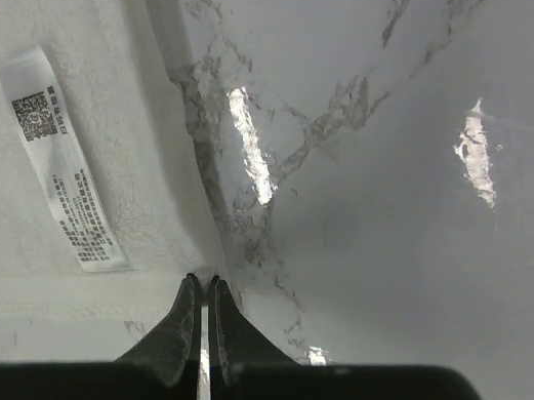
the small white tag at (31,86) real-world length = 9.0 cm
